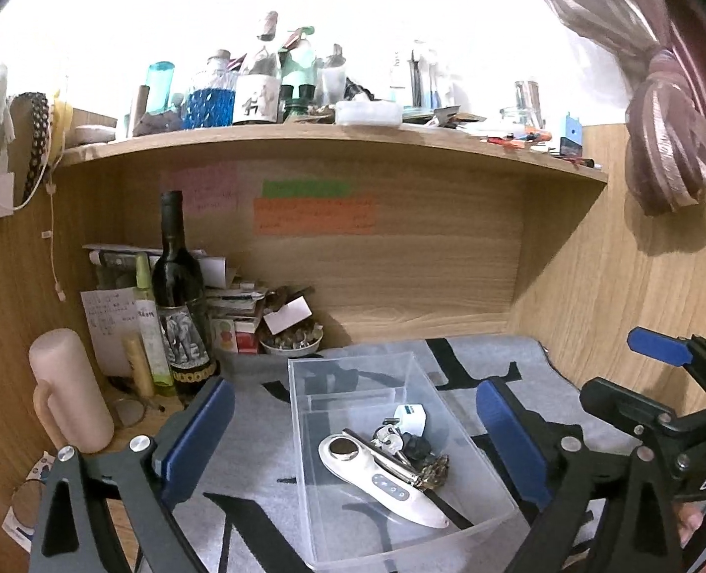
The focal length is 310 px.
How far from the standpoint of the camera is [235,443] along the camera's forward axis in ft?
1.00

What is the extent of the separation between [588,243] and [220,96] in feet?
1.83

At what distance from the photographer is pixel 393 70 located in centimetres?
40.0

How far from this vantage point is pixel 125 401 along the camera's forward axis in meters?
0.34

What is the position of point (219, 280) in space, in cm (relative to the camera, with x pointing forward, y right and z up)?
(39.5, -18.6, 0.9)

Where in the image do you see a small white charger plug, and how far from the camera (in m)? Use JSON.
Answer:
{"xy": [410, 415], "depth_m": 0.319}

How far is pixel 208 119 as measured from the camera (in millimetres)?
271

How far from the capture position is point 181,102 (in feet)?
1.12

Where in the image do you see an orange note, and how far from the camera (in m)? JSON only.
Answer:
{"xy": [313, 216], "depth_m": 0.502}

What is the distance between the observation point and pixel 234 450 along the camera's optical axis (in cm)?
29.4

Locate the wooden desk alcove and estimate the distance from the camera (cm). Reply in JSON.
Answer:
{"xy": [405, 271], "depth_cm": 55.7}

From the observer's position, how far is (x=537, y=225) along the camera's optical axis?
0.51 meters

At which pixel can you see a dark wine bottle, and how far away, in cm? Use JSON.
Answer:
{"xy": [179, 301], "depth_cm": 32.0}

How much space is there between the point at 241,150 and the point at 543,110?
53.2 centimetres

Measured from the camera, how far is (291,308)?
47.0cm

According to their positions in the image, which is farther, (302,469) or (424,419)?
(424,419)

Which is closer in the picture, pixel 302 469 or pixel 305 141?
pixel 302 469

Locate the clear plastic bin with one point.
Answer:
[340, 533]

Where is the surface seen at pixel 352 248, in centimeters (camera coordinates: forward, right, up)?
(52.9, -0.2, 6.7)

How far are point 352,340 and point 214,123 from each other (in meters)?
0.44

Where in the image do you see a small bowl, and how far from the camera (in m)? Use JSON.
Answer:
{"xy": [291, 343], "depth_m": 0.460}

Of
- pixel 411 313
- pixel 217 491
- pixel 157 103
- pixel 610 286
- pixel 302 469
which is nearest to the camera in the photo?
pixel 302 469

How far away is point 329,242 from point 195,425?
0.46m
